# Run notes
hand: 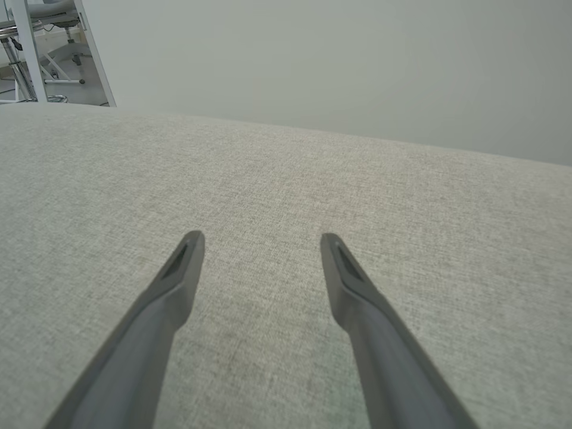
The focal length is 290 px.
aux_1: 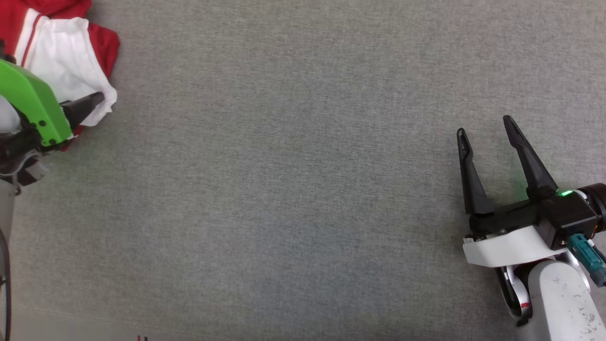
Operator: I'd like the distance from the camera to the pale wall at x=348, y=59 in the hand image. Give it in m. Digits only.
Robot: 0.440
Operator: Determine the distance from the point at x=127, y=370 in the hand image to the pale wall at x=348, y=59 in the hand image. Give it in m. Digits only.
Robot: 0.481
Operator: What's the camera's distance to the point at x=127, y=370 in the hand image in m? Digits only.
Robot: 0.057
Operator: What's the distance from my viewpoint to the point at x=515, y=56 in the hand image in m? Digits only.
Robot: 0.369
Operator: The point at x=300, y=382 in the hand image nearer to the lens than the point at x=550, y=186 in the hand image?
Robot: Yes.
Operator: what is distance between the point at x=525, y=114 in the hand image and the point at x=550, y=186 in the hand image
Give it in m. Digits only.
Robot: 0.259
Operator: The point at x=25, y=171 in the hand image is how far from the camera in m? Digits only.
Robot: 0.205
